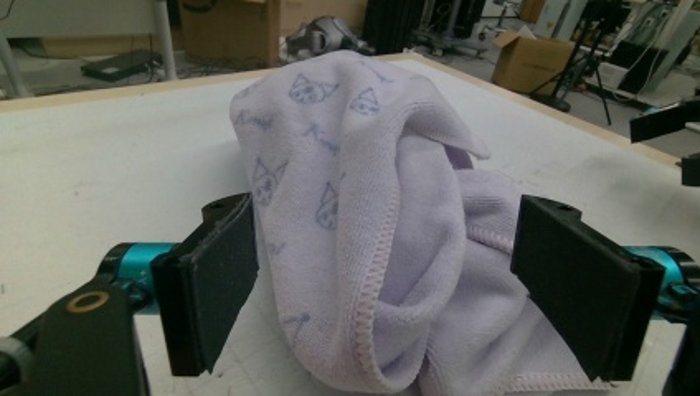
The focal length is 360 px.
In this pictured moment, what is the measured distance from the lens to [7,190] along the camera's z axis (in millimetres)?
210

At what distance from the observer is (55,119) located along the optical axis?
280 mm

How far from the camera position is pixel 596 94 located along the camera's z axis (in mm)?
2706

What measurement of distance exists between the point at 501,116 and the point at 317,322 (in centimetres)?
37.8

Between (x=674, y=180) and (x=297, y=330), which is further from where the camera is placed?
(x=674, y=180)

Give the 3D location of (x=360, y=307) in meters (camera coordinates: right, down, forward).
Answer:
(0.003, 0.034, 0.110)

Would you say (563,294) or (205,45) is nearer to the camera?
(563,294)

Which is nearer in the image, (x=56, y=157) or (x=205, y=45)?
(x=56, y=157)

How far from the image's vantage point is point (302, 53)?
2.359m

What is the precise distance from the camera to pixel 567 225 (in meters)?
0.080

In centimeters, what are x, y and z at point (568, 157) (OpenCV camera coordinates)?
(21.9, -4.1, 35.7)

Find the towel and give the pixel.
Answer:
(364, 205)

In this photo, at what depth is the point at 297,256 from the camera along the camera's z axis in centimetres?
14.3

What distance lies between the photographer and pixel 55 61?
6.078 ft

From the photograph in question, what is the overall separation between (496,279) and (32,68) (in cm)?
238.1

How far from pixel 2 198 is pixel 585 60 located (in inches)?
124.12

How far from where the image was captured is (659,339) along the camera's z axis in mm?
190

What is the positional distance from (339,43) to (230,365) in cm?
244.2
